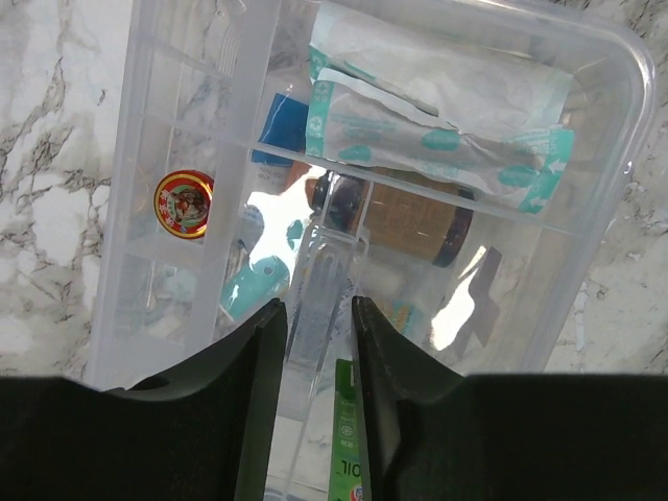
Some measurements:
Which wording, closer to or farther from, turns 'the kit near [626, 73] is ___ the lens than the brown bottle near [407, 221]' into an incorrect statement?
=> farther from
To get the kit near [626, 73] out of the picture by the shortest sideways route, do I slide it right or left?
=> right
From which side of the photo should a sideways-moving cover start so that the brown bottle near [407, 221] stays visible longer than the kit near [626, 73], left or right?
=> right
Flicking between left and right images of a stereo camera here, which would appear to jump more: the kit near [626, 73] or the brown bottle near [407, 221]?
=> the kit
